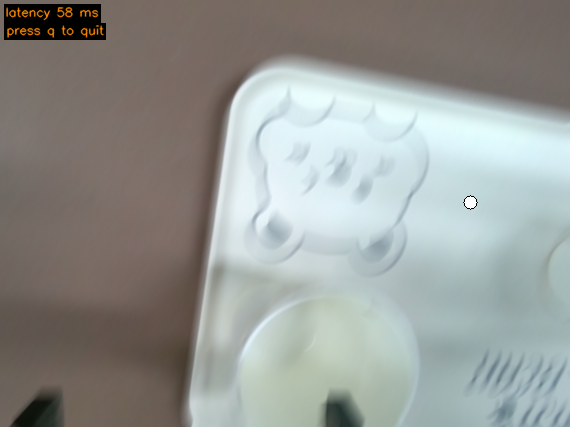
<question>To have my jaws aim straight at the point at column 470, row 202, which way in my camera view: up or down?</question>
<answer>up</answer>
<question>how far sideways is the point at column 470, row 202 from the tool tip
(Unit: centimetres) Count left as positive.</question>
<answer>-15.9</answer>
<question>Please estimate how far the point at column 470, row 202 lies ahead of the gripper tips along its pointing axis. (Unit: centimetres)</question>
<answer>10.8</answer>
